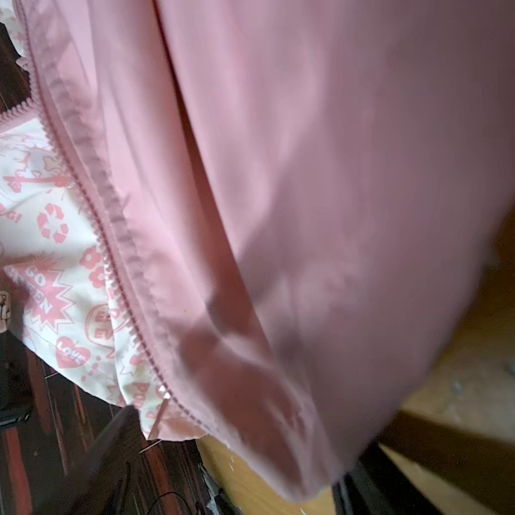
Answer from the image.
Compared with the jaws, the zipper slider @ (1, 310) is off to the left.
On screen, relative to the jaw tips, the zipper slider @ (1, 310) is higher.
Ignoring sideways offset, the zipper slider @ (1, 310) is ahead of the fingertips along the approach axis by 10 cm.
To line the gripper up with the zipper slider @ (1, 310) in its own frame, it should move 16 cm to the left and 4 cm down.
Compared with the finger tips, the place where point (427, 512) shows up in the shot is lower.
